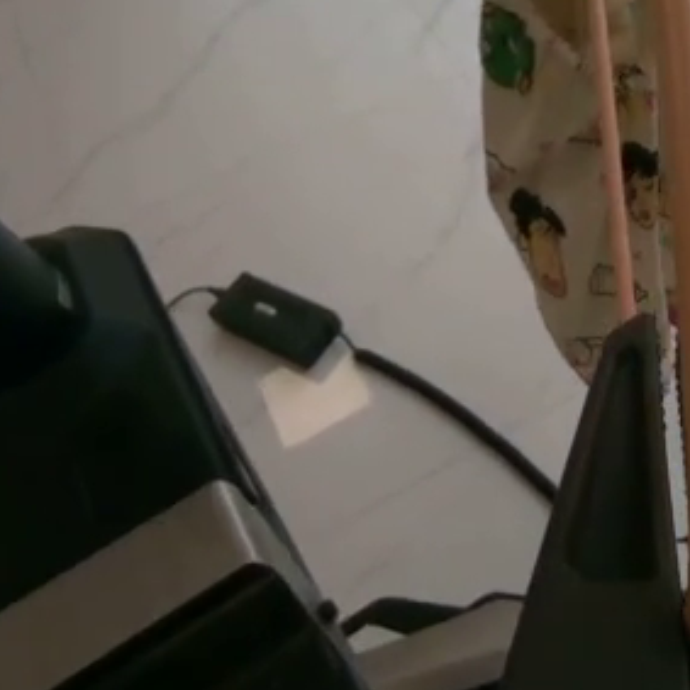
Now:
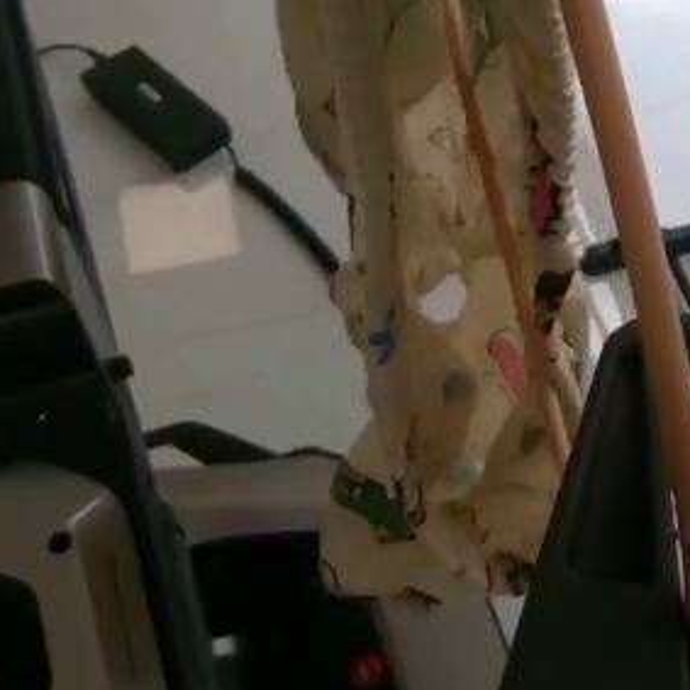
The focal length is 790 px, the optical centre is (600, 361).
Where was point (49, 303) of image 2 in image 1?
[261, 579]
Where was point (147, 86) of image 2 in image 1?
[262, 304]
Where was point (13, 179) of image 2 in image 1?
[207, 481]
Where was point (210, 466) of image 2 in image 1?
[410, 636]
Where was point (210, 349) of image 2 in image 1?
[379, 521]
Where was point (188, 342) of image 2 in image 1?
[359, 519]
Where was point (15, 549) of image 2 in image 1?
out of view
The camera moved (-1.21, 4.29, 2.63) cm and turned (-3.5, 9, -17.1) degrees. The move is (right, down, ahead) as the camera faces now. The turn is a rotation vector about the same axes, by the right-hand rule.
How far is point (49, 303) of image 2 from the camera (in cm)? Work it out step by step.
Same point in image 1: (261, 579)
Lens distortion: too large to triangulate
Depth by eye ~ 29.7 cm
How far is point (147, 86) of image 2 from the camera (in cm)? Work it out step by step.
Same point in image 1: (262, 304)
Lens distortion: too large to triangulate
Depth by eye ~ 100.9 cm
